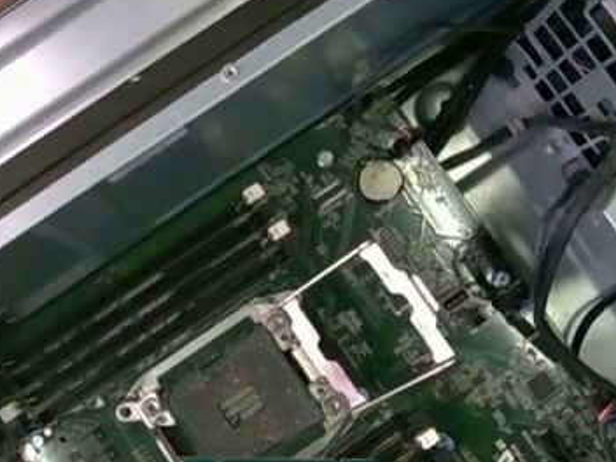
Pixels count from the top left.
What's the camera's distance to the cpu cover at (x=380, y=312)? Round it. Tell me briefly.
0.33 m.
the point at (x=613, y=140) further from lens than the point at (x=543, y=188)
no
What's the z-distance of the point at (x=286, y=448) from the camera? Round it. Tell me briefly.
Looks like 0.32 m.
